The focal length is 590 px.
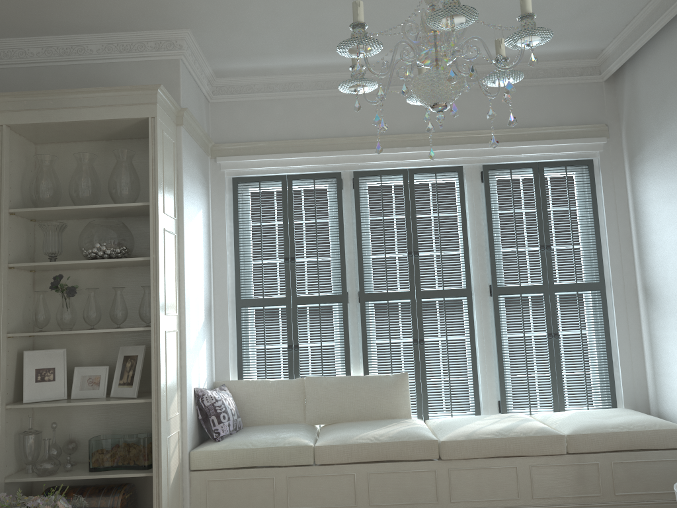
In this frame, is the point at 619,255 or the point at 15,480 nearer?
the point at 15,480

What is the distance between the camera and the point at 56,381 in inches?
139

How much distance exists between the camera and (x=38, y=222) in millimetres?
3811

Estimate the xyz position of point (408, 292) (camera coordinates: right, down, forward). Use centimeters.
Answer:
(54, 30, 451)

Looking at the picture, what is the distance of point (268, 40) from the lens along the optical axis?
4.09m

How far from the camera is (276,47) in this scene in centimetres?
421

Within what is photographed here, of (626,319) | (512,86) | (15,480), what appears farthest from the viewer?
(626,319)

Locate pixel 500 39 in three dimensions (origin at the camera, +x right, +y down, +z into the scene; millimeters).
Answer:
(505, -668, 1825)

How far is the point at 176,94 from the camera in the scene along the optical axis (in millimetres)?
3907

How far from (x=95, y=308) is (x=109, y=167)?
0.95 metres

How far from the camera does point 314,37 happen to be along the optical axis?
160 inches

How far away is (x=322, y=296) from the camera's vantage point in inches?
178

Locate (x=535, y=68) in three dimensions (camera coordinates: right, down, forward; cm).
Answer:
(157, -148, 467)

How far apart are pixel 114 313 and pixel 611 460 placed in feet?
10.4

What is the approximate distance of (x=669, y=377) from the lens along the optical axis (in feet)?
13.4

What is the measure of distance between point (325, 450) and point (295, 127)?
8.13 feet

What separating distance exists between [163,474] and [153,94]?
7.19 ft

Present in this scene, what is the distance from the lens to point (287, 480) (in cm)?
364

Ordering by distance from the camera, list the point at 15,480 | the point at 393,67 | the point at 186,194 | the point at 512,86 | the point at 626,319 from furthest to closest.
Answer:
1. the point at 626,319
2. the point at 186,194
3. the point at 15,480
4. the point at 393,67
5. the point at 512,86

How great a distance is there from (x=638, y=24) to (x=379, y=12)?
1.81 metres

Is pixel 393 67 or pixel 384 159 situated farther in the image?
pixel 384 159

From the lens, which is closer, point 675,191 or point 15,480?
point 15,480

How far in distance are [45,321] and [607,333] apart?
3.92 meters
